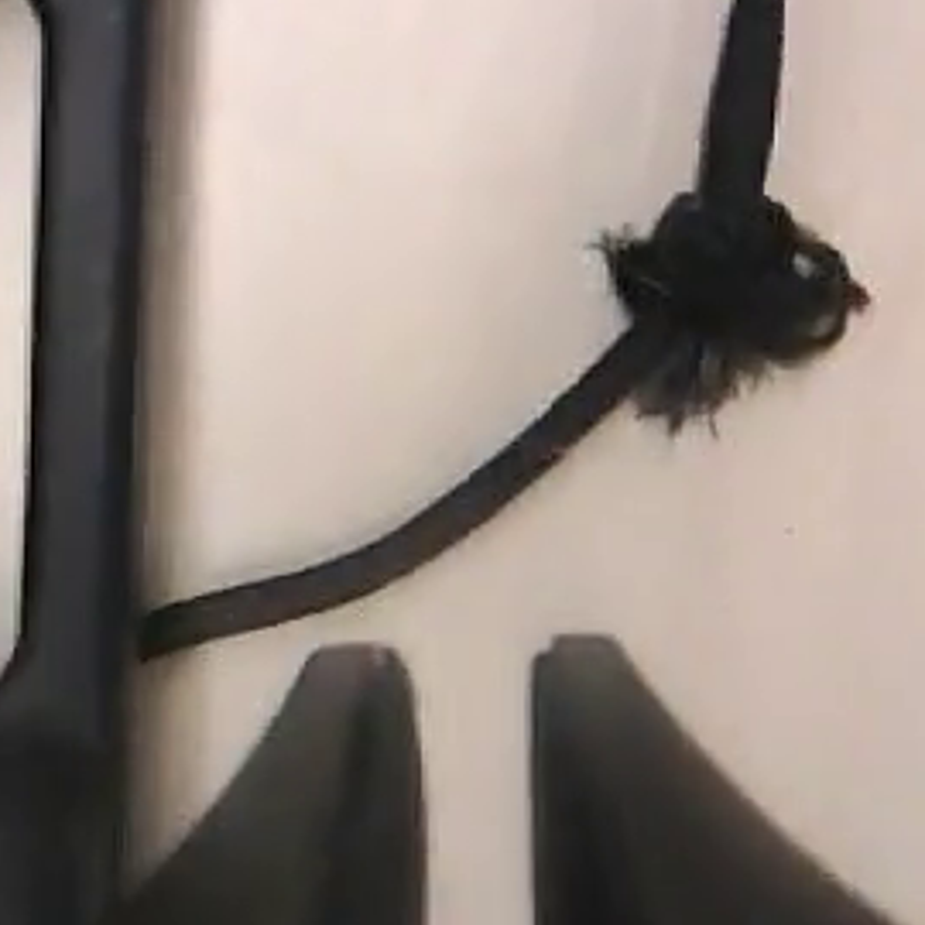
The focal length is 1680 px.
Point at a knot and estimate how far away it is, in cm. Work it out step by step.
Pixel: (738, 289)
Opposite edges: (671, 204), (765, 371)
Span in pixels = √((765 − 671)² + (371 − 204)²) = 192 px
Real span ≈ 2.8 cm
Depth = focal length × real span / span in pixels = 1680 × 2.8 / 192 = 24.5 cm
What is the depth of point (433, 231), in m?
0.244
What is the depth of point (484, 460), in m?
0.245
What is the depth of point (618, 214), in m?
0.245
